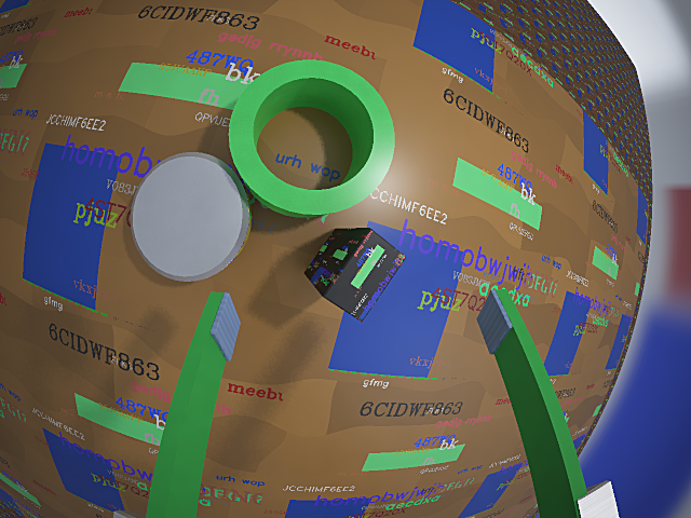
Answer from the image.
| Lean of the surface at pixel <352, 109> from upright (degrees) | 0° |
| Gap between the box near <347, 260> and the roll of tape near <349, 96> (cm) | 1.2 cm |
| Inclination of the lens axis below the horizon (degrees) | 74° |
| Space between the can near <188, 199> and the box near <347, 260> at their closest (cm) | 5.0 cm |
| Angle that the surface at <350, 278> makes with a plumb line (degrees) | 90° |
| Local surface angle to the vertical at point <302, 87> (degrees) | 0° |
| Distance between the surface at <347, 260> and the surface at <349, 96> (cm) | 11.4 cm |
